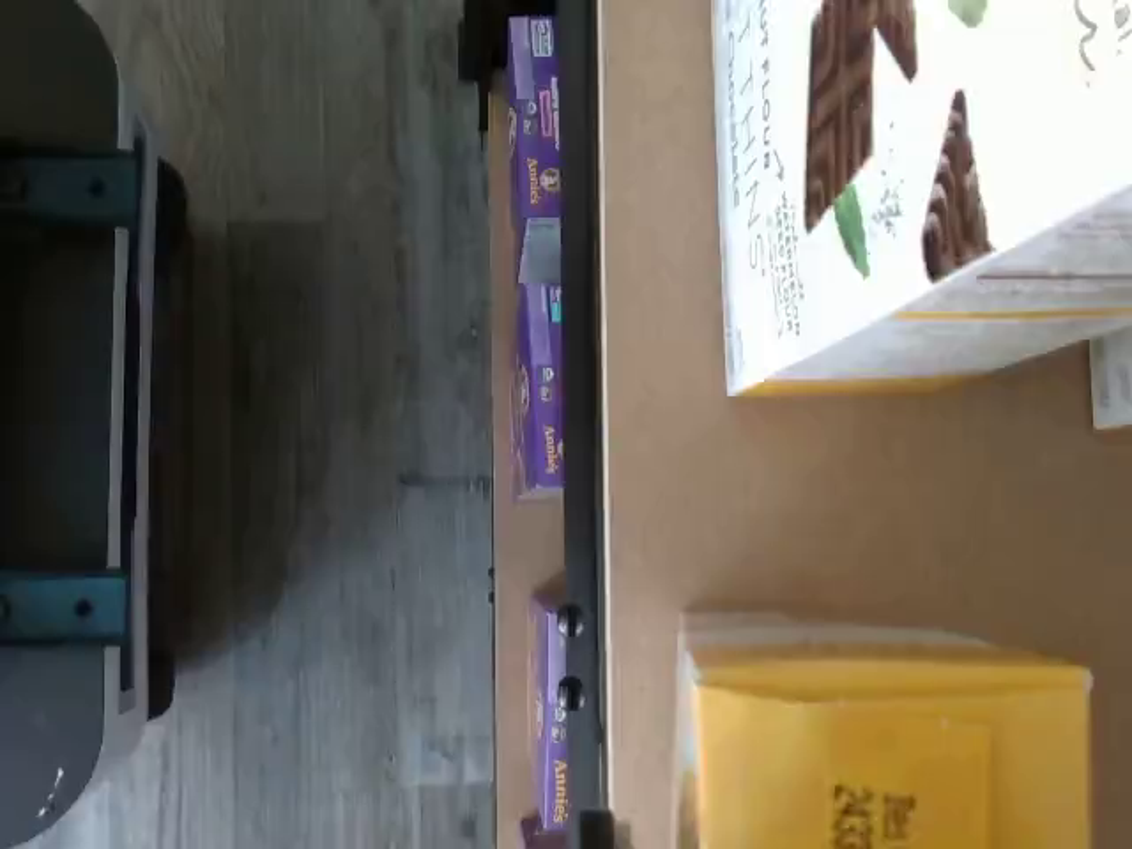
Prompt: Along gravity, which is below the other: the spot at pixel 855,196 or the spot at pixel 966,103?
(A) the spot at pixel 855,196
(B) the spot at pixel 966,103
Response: A

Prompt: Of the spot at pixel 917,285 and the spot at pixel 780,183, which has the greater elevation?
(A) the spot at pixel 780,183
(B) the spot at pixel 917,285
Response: B

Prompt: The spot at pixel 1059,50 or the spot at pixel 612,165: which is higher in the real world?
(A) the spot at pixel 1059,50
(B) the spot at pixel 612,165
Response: A

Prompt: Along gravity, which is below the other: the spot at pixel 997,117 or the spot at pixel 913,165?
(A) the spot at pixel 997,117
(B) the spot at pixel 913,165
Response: B

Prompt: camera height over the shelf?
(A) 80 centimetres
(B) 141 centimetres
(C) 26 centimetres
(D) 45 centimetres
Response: C

